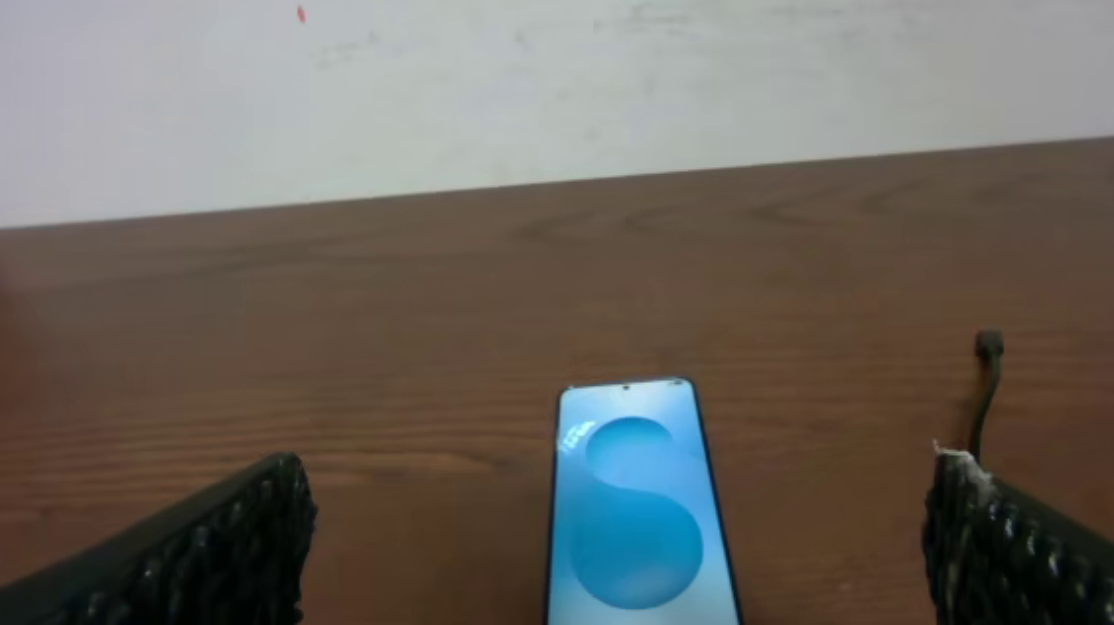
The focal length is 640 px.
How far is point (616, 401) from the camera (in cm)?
34.1
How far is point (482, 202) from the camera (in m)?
0.585
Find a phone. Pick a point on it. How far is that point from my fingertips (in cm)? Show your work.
Where the fingertips would meet: pixel (623, 498), depth: about 9.5 cm
Phone: pixel (639, 572), depth: about 25.6 cm
Forward = object depth - fingertip depth = 25.6 - 9.5 = 16.1 cm
Right of the fingertips: about 0.5 cm
Down from the fingertips: about 8.7 cm
Total distance = sqrt(forward^2 + right^2 + down^2) = sqrt(16.1^2 + 0.5^2 + 8.7^2) = 18.3 cm
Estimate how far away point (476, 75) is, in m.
0.559
